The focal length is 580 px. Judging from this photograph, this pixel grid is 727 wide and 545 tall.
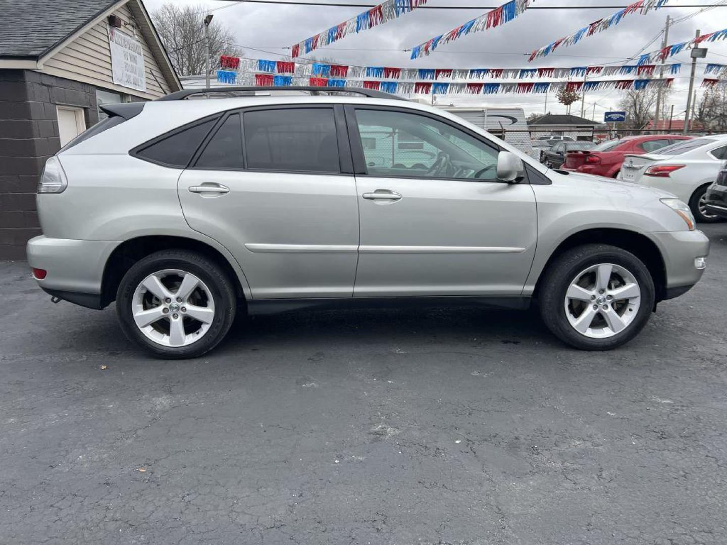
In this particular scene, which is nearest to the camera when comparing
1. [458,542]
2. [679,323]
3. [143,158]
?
[458,542]

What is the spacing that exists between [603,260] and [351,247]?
1.79m

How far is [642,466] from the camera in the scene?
2787 millimetres

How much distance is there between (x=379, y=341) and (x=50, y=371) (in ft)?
7.65

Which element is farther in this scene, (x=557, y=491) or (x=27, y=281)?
(x=27, y=281)

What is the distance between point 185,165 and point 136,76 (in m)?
9.80

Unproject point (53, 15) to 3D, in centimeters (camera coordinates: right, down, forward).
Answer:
(-496, -411, 930)

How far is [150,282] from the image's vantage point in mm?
3930

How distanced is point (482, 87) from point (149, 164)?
16056mm

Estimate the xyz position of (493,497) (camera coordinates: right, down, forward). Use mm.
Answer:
(573, 992, 2564)

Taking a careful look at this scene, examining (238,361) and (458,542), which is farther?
(238,361)

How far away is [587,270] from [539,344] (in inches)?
26.9

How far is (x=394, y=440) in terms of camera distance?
3.03 m

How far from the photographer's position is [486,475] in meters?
2.73

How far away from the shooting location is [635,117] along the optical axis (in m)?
58.1

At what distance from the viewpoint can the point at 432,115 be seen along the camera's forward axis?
4.14 meters

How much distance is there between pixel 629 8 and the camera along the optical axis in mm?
13055

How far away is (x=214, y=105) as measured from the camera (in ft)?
13.3

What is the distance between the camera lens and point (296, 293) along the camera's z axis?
4066 mm

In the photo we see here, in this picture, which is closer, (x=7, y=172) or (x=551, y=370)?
(x=551, y=370)

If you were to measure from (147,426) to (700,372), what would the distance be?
11.6 ft

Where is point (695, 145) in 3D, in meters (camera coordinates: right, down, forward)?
(5.75, -2.20, 10.05)

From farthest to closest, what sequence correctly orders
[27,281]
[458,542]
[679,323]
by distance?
[27,281]
[679,323]
[458,542]
